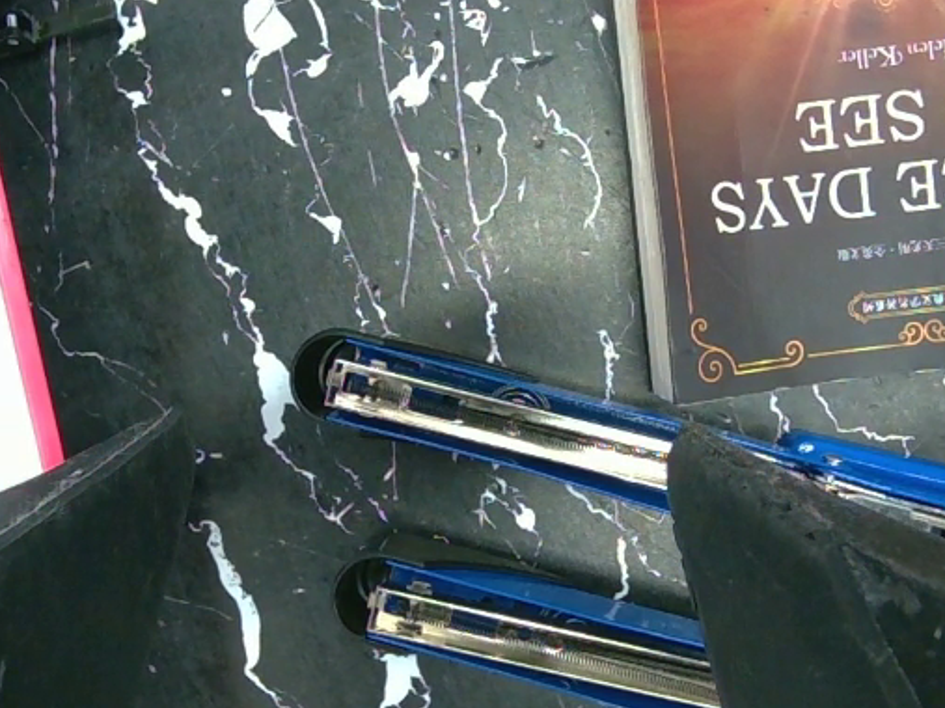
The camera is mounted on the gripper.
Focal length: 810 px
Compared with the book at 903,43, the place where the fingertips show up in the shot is lower.
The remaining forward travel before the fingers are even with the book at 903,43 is 11 cm.
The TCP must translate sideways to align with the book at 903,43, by 13 cm to the right.
